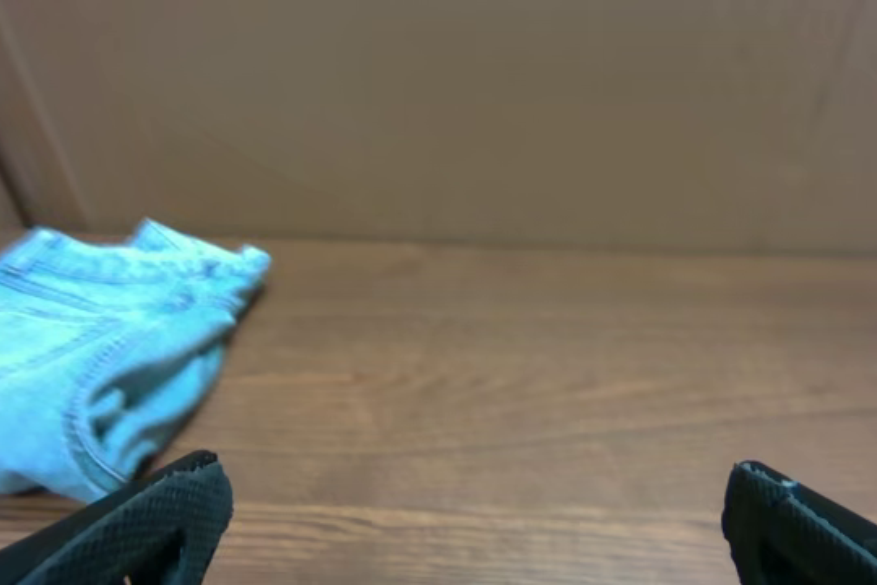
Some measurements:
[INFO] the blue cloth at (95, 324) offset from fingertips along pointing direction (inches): 10.4
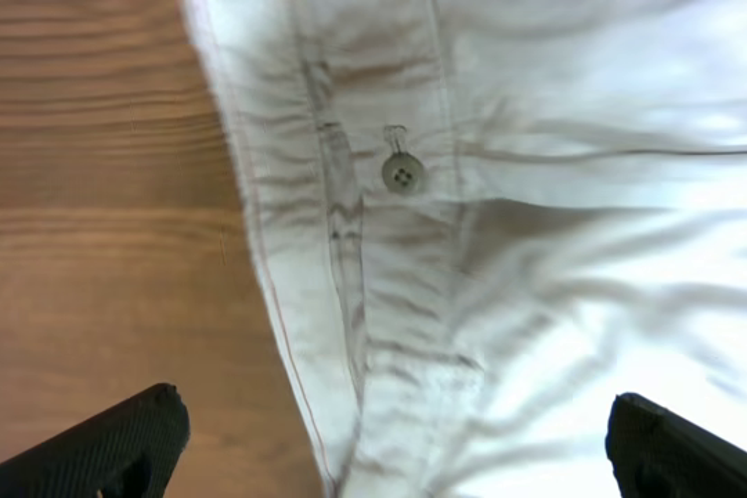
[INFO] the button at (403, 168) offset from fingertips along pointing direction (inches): 4.3
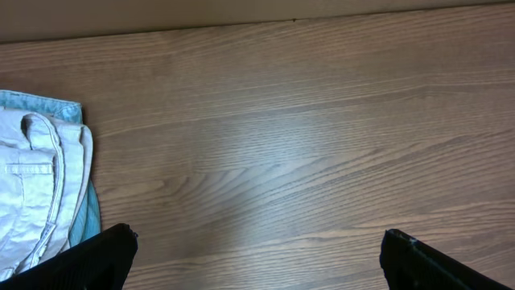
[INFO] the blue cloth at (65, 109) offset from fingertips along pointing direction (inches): 11.1
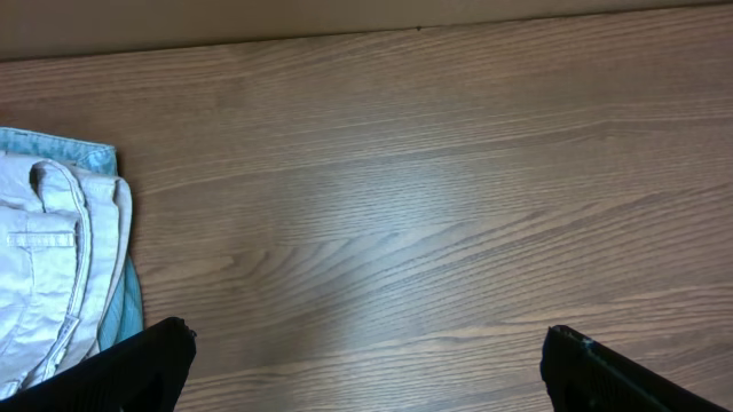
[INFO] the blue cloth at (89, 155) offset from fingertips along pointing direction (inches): 11.2
